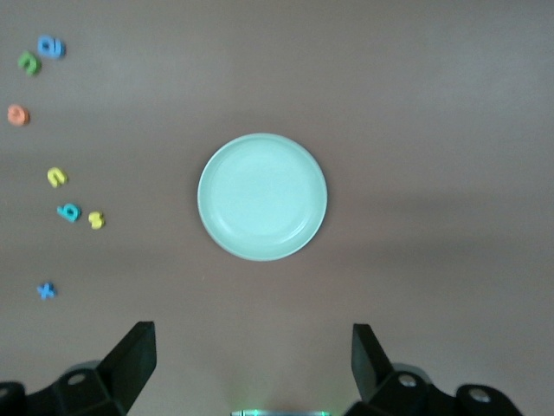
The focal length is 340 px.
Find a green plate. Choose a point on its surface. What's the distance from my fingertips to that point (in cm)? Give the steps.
Where the fingertips would meet: pixel (257, 331), depth ≈ 16.4 cm
Green plate: pixel (261, 198), depth ≈ 53.5 cm
Forward = object depth − fingertip depth = 53.5 − 16.4 = 37.1 cm
Right of the fingertips ≈ -1.7 cm
Down from the fingertips ≈ -7.8 cm
Total distance = √(forward² + right² + down²) = √(37.1² + (-1.7)² + (-7.8)²) = 37.9 cm
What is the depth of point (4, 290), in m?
0.590
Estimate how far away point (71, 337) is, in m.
0.613
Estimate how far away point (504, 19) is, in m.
0.471
